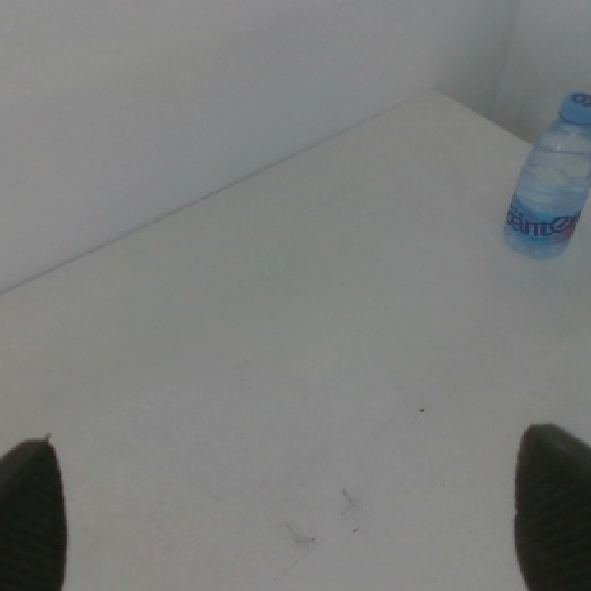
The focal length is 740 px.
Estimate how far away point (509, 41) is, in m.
1.008
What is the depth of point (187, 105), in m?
0.728
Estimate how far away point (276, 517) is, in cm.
55.6
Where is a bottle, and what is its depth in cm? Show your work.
Position in the image: (555, 178)
Endpoints: (525, 163), (590, 186)
Size in the image = √((590 - 525)² + (186 - 163)²) = 69 px
True size ≈ 6.3 cm
Depth = focal length · true size / size in the image = 740 · 6.3 / 69 = 67.6 cm
